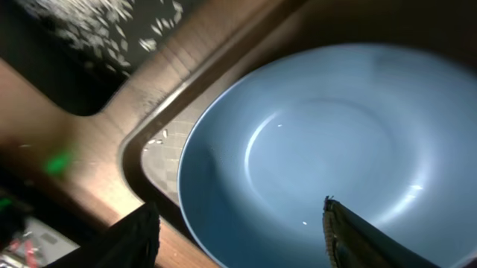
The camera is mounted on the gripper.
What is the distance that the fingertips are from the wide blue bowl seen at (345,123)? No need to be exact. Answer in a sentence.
The wide blue bowl sits 13 centimetres from the gripper's fingertips.
